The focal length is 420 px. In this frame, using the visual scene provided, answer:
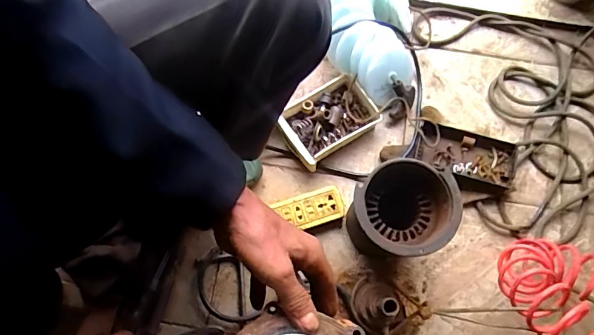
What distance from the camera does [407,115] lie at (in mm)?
813

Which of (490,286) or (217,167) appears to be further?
(490,286)

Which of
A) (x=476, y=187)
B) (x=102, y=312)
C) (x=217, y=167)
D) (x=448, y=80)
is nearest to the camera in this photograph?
(x=217, y=167)

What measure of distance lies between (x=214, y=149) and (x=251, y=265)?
10.3cm

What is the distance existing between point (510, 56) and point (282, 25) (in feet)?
2.318

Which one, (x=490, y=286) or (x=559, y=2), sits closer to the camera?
(x=490, y=286)

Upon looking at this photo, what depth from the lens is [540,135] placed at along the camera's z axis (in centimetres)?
82.4

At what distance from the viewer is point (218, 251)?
751 millimetres

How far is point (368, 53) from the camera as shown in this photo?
77.9cm

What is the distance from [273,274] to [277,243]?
2.7 centimetres

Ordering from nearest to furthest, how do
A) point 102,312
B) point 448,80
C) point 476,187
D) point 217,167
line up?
point 217,167 < point 102,312 < point 476,187 < point 448,80

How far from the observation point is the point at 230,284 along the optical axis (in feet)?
2.425

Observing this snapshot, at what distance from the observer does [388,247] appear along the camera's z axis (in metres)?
0.577

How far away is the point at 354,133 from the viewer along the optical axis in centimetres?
79.4

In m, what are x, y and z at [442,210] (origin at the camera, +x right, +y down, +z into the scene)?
(0.208, 0.062, 0.604)

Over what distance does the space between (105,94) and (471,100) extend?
0.723 metres

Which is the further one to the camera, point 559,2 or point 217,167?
point 559,2

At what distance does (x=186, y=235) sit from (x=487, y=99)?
0.635 m

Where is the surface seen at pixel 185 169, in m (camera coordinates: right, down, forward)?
(-0.090, 0.001, 0.343)

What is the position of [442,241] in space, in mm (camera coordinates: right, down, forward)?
(200, 102, 580)

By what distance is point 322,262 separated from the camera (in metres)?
0.398

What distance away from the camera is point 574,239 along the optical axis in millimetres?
771

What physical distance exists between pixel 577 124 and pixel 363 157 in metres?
0.425
